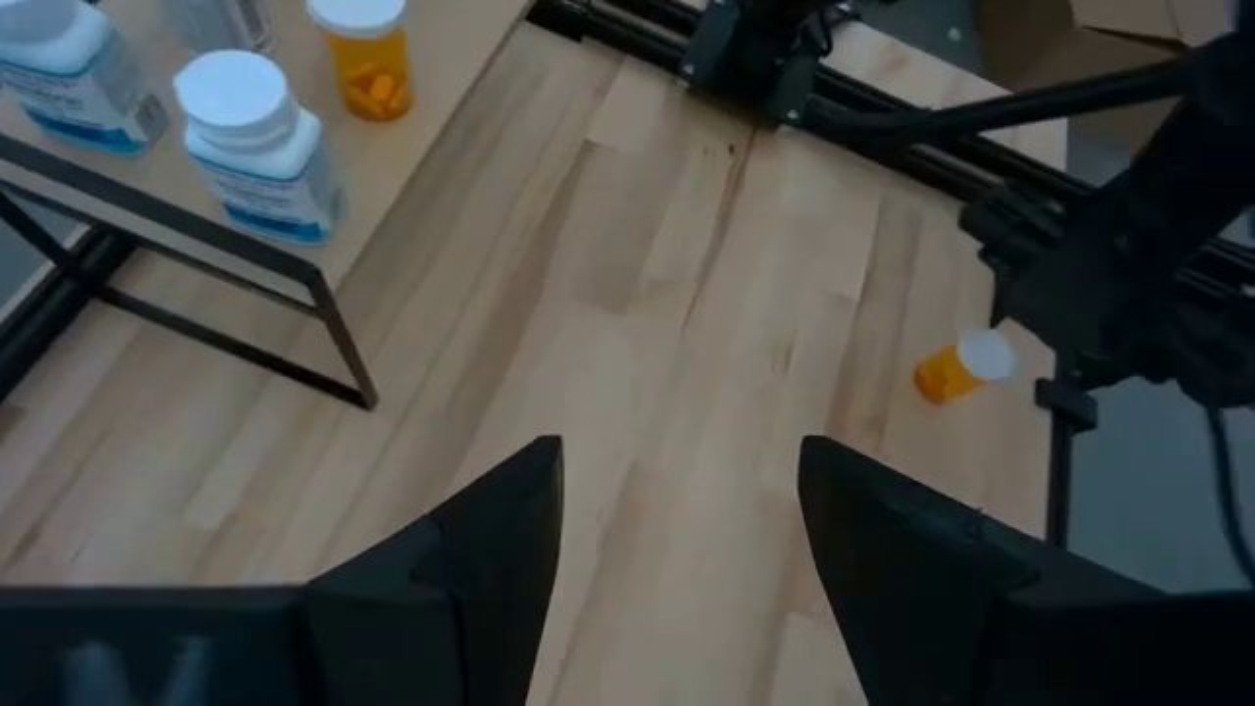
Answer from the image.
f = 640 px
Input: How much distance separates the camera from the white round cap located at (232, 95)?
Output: The camera is separated from the white round cap located at (232, 95) by 247 millimetres.
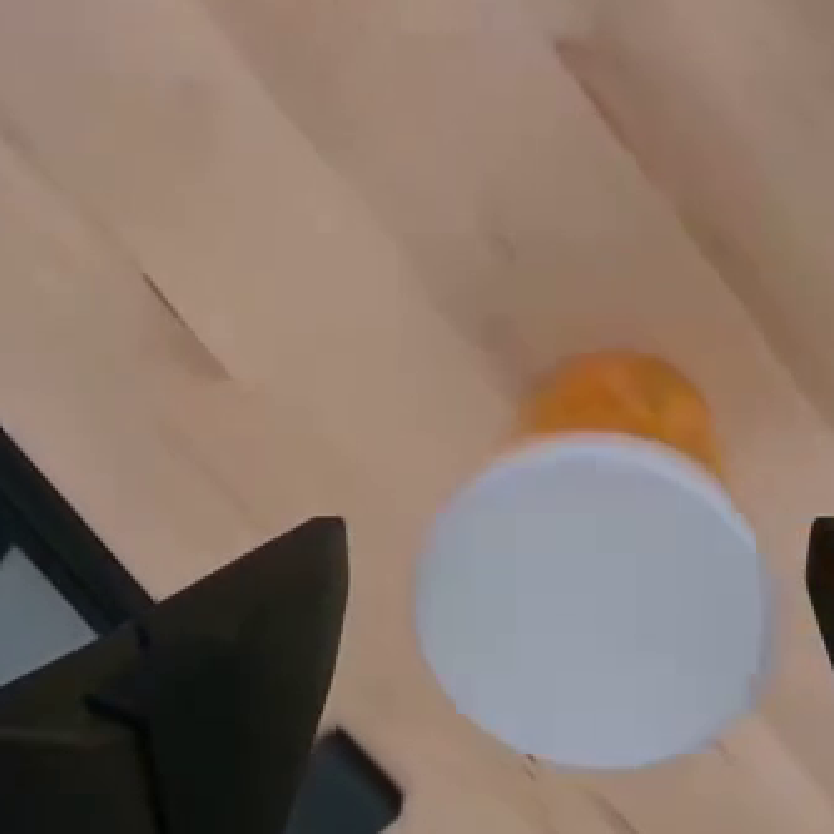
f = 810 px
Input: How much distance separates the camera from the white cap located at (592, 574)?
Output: The camera is separated from the white cap located at (592, 574) by 97 millimetres.
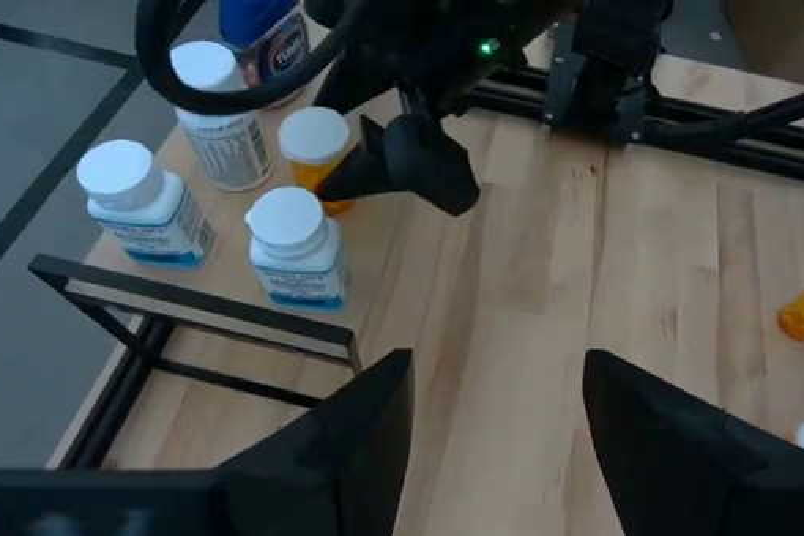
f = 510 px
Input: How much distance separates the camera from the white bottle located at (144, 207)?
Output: The camera is separated from the white bottle located at (144, 207) by 291 millimetres.
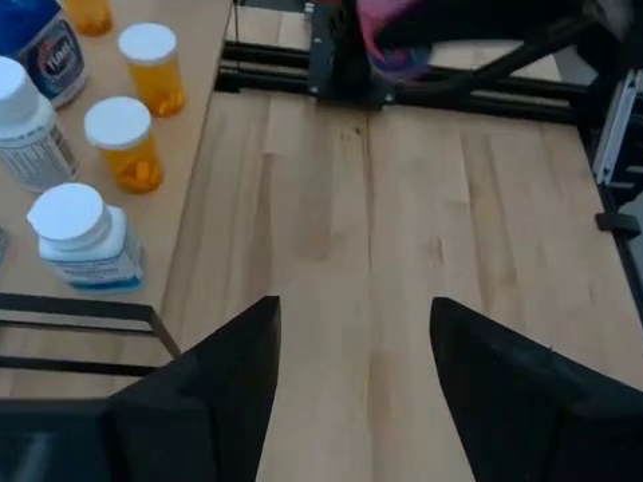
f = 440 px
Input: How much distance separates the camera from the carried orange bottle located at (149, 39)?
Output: The camera is separated from the carried orange bottle located at (149, 39) by 347 millimetres.
